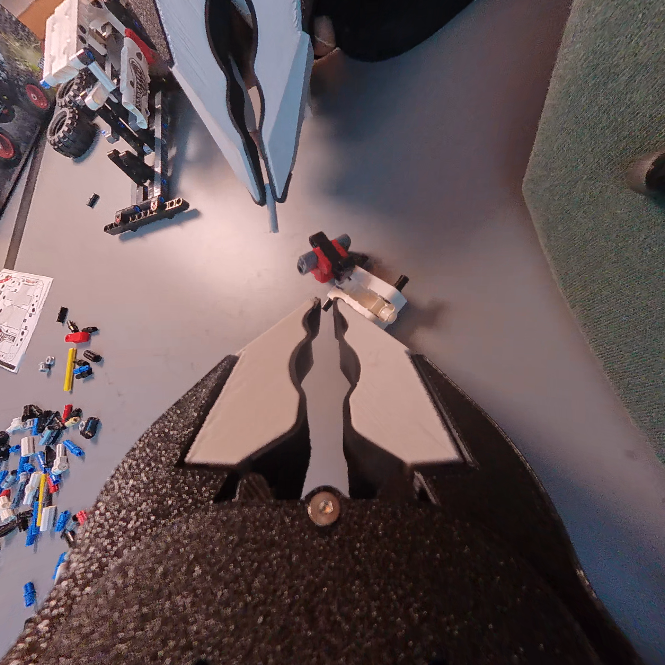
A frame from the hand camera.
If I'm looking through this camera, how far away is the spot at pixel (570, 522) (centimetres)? 11.0
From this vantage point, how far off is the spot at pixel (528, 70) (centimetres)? 15.4
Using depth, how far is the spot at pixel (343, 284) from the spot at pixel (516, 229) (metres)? 0.091
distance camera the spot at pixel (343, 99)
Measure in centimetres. 20.2
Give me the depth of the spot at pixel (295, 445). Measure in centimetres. 7.1
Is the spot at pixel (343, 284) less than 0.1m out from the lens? No.
